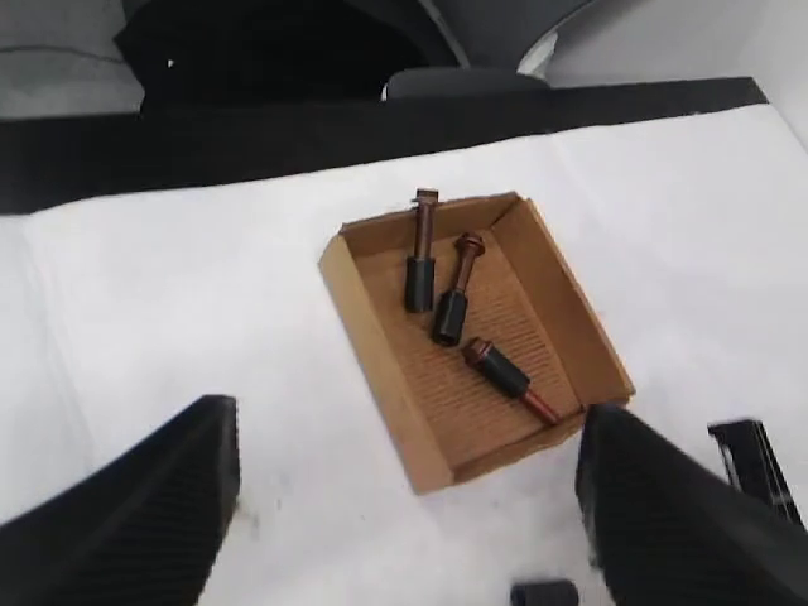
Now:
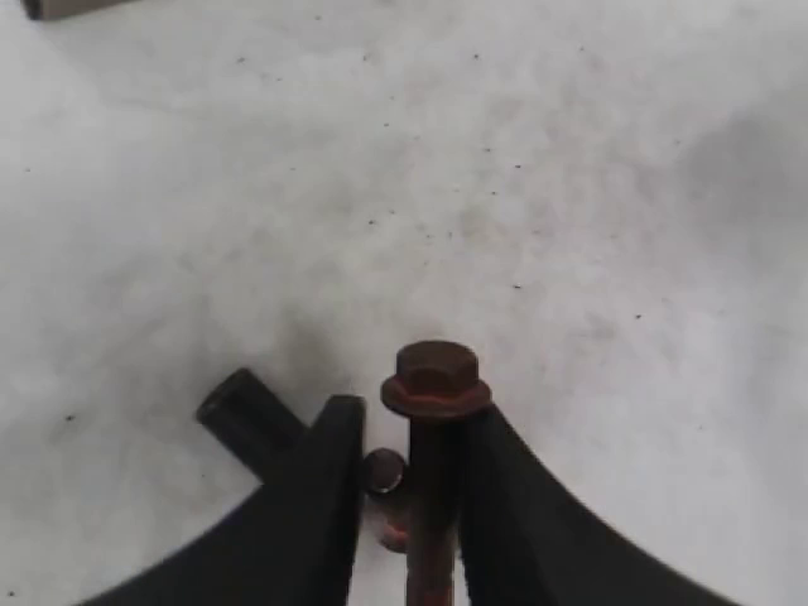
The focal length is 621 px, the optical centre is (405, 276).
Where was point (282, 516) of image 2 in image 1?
on the gripper
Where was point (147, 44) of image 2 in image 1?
[447, 517]
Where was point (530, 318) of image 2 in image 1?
out of view
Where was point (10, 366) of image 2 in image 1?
out of view
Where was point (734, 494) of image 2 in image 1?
out of view
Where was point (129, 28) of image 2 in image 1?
[440, 509]
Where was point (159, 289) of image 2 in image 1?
out of view
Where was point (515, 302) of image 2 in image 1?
out of view
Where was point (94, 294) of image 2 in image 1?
out of view
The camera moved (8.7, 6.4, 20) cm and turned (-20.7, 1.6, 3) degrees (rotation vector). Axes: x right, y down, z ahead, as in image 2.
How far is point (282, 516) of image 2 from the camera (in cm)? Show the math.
In image 1: it moves with the camera, so can't triangulate
Depth by eye ≈ 7.6 cm
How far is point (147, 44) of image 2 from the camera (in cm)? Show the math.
In image 1: (447, 517)
Lens distortion: small
Corrected for the turn = (447, 517) rotated by (20.7, -1.6, -3) degrees = (433, 280)
Shift in x = 433 − 147 = 286 px
Pixels from centre = 433 − 405 = 28 px
Depth = (focal length × move right − pixels from centre × move ahead) / shift = (621 × 8.7 − 28 × 20) / 286 = (5402.7 − 560) / 286 = 4842.7 / 286 = 16.9 cm
